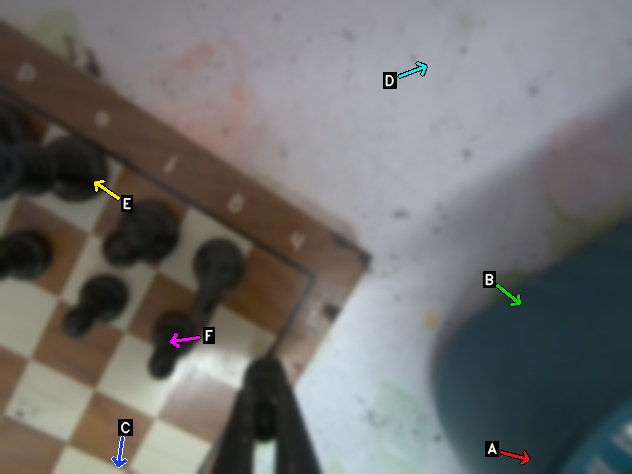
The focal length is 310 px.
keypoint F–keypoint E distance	0.056 m.
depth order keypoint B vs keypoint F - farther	Keypoint B.
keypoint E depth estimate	0.088 m.
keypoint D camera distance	0.127 m.
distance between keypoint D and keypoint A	0.123 m.
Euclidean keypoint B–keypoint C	0.172 m.
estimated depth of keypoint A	0.095 m.
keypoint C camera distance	0.114 m.
